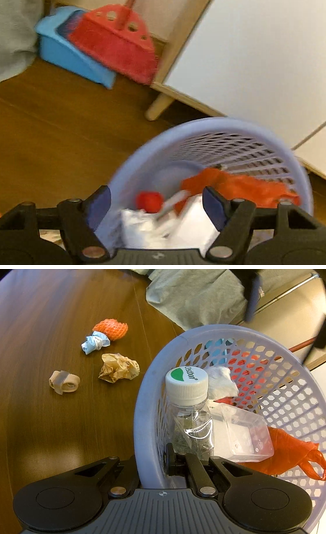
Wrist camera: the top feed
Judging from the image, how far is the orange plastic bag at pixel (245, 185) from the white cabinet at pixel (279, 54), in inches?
10.2 inches
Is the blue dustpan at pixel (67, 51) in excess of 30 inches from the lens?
No
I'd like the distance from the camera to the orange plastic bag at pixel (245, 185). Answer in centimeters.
24.9 centimeters
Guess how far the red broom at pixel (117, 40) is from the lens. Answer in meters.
0.545 meters
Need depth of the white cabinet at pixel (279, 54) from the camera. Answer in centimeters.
34.3 centimeters
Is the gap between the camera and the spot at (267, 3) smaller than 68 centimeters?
Yes
